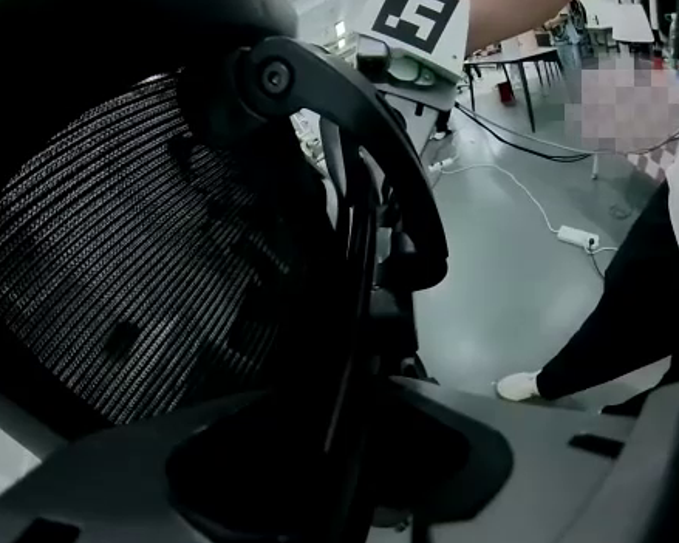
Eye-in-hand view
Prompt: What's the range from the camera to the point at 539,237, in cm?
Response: Approx. 103.4 cm.

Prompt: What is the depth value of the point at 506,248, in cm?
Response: Approx. 111.6 cm.

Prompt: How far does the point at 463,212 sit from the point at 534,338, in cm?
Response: Approx. 95.2 cm.

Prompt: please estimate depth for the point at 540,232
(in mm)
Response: Approx. 1044 mm.

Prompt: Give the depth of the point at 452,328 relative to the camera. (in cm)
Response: Approx. 102.2 cm.

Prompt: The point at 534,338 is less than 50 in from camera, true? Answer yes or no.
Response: Yes.

